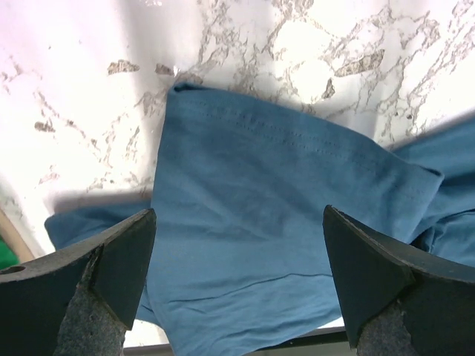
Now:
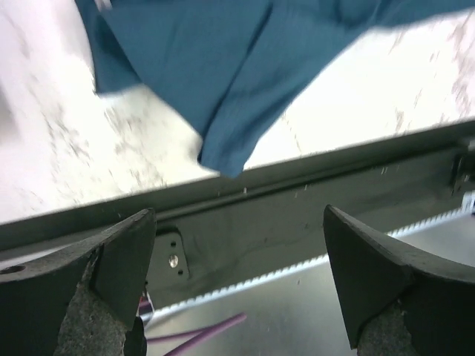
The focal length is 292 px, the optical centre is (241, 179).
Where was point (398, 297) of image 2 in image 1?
on the gripper
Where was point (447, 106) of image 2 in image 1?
out of view
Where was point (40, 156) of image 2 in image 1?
hidden
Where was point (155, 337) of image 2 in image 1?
out of view
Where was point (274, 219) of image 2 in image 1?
out of view
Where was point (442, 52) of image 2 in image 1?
out of view
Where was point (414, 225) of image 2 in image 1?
out of view
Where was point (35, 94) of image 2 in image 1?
hidden
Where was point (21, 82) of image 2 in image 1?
hidden
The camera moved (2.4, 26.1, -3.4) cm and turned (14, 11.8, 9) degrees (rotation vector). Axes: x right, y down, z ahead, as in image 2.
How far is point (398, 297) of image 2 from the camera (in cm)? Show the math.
Same point in image 1: it moves with the camera, so can't triangulate
Depth by eye ≈ 7.8 cm
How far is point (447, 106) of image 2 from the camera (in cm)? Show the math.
Same point in image 1: out of view, so can't triangulate
Depth by eye ≈ 39.0 cm
